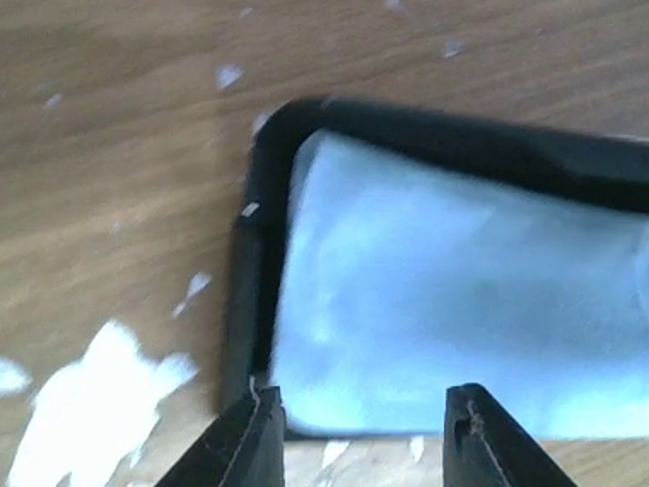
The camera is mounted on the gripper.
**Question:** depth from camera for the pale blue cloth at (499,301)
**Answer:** about 17.5 cm

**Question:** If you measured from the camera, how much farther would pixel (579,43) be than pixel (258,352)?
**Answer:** about 4.7 cm

